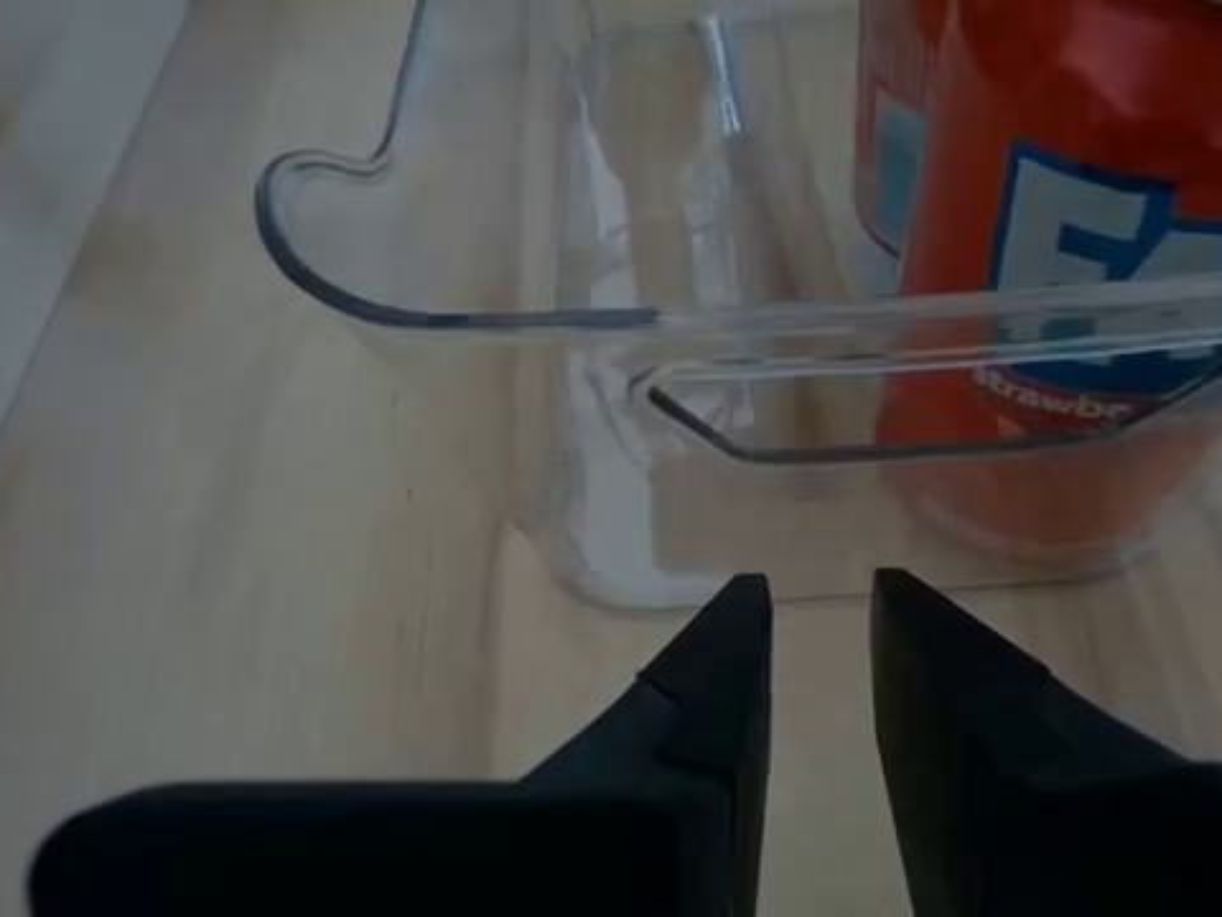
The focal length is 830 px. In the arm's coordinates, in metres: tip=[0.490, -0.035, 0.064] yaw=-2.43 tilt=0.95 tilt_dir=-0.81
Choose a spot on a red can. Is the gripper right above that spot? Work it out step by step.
Red can: at (1174, 136)
Spot straight below the gripper: (792, 749)
Gap right in the picture: about 0.046 m
Gap up in the picture: about 0.043 m
Picture right, in the arm's axes = (cos(yaw), sin(yaw)) = (cos(-2.43), sin(-2.43)) = (-0.757, -0.653)
Picture up, in the arm's axes = (-sin(yaw), cos(yaw)) = (0.653, -0.757)
Move = gap right * picture right + gap up * picture up = 0.046 * (-0.757, -0.653) + 0.043 * (0.653, -0.757) = (-0.007, -0.063) m
Goal = tip + move = (0.490, -0.035) + (-0.007, -0.063) = (0.483, -0.098) m
Length of the move = sqrt((-0.007)^2 + (-0.063)^2) = 0.063 m
Lined up (within 0.02 m)? 0.063 >= 0.02, so no
